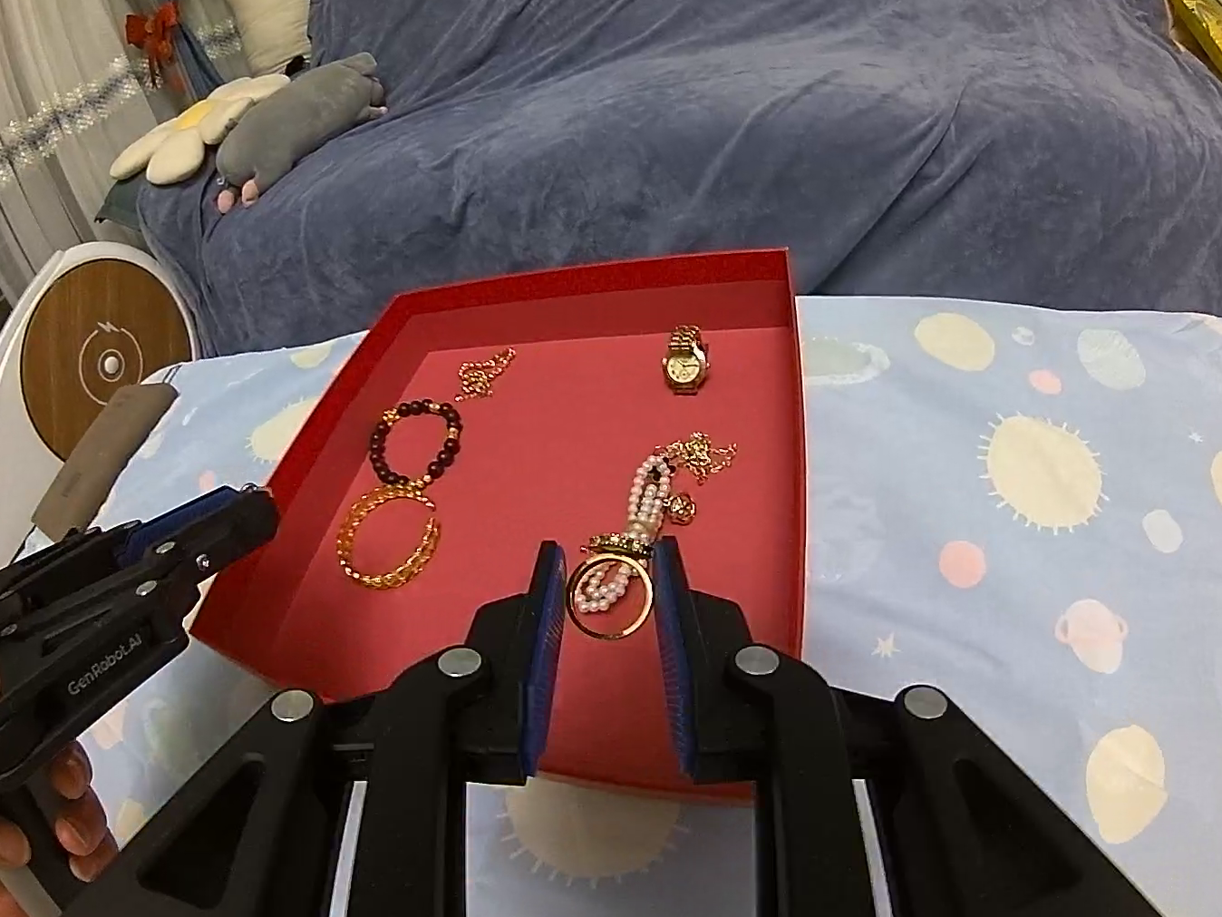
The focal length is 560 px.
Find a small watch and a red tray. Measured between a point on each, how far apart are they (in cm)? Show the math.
Small watch: pixel (683, 364), depth ≈ 27.3 cm
Red tray: pixel (547, 462), depth ≈ 27.0 cm
Gap in the image plane ≈ 8.2 cm
Depth gap = 27.3 - 27.0 = 0.3 cm
Straight-line distance = √(gap in the image plane² + depth gap²) = √(8.2² + 0.3²) = 8.2 cm
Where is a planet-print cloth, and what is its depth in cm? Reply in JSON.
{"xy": [1066, 519], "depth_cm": 17.3}
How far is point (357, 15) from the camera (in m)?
1.11
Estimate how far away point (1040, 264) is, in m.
0.56
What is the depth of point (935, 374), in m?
0.25
